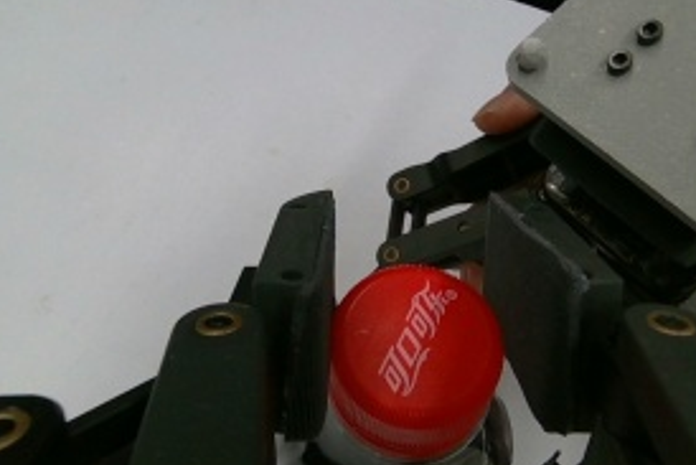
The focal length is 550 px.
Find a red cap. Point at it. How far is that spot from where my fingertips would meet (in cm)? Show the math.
Where the fingertips would meet: at (420, 270), depth ≈ 11.4 cm
Red cap: at (415, 329), depth ≈ 9.5 cm
Ahead = object depth − fingertip depth = 9.5 − 11.4 = -1.9 cm
Right of the fingertips ≈ -0.2 cm
Down from the fingertips ≈ 0.9 cm
Distance = √(ahead² + right² + down²) = √((-1.9)² + (-0.2)² + 0.9²) = 2.1 cm
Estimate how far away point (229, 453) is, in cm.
5.4
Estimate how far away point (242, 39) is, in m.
0.389
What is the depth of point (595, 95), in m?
0.107
